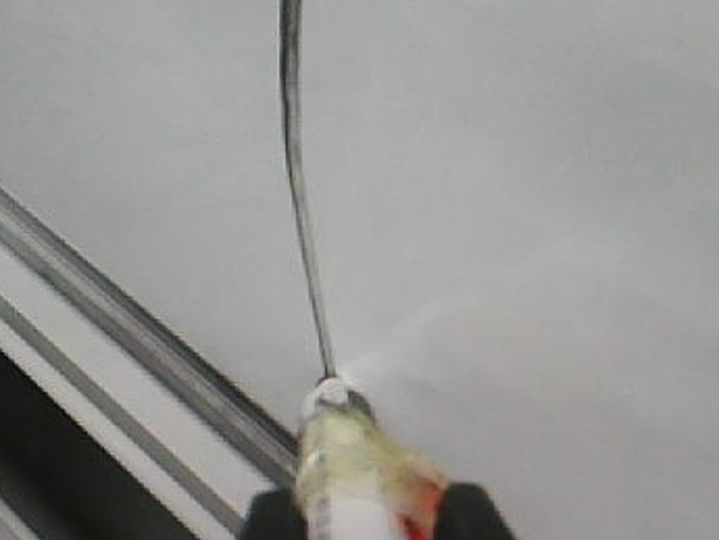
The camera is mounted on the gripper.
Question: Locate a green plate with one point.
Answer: This photo doesn't show any green plate.

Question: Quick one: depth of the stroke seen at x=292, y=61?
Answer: The stroke seen at x=292, y=61 sits about 6.7 inches away.

